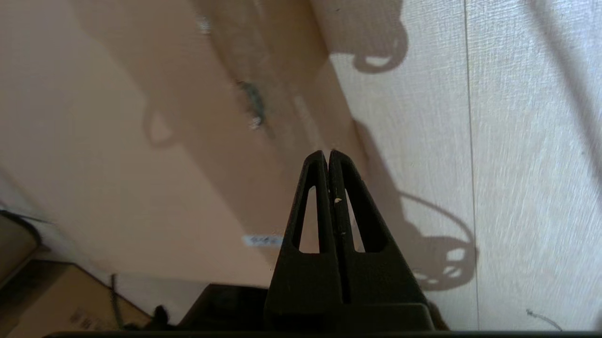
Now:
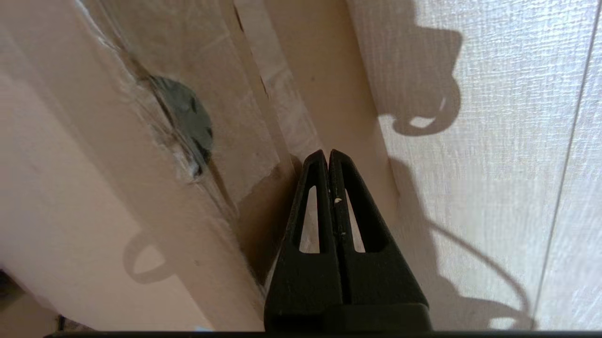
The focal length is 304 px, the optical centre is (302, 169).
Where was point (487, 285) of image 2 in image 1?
[439, 223]
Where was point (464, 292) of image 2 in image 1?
[425, 232]
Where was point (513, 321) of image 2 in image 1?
[463, 251]
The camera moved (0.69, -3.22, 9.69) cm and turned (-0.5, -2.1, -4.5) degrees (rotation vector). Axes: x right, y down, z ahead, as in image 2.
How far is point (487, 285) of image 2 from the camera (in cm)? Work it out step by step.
Same point in image 1: (439, 223)
Lens distortion: small
With the camera's turn undone = (439, 223) rotated by (0.5, 2.1, 4.5) degrees = (448, 232)
Parallax in y = 232 - 285 = -53 px
Pixels from centre = 232 - 169 = 63 px
Depth = (focal length * move down - pixels from centre * move ahead) / parallax = (304 * (-3.22) - 63 * 9.69) / (-53) = (-978.88 - 610.47) / (-53) = -1589.35 / (-53) = 30.0 cm
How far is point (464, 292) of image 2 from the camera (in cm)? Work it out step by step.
Same point in image 1: (425, 232)
Lens distortion: small
With the camera's turn undone = (425, 232) rotated by (0.5, 2.1, 4.5) degrees = (433, 240)
Parallax in y = 240 - 292 = -52 px
Pixels from centre = 240 - 169 = 71 px
Depth = (focal length * move down - pixels from centre * move ahead) / parallax = (304 * (-3.22) - 71 * 9.69) / (-52) = (-978.88 - 687.99) / (-52) = -1666.87 / (-52) = 32.1 cm
